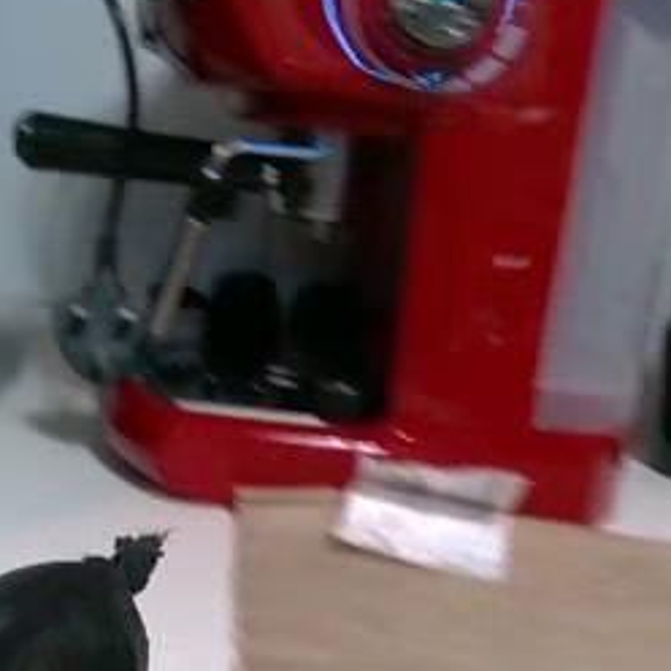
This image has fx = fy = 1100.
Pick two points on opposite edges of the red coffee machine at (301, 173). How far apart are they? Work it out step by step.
Physical size ≈ 30.7 cm
Endpoints: (31, 114), (660, 252)
Size in the image = √((660 - 31)² + (252 - 114)²) = 644 px
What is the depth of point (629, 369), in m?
0.52
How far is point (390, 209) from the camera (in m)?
0.51
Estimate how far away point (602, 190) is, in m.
0.48
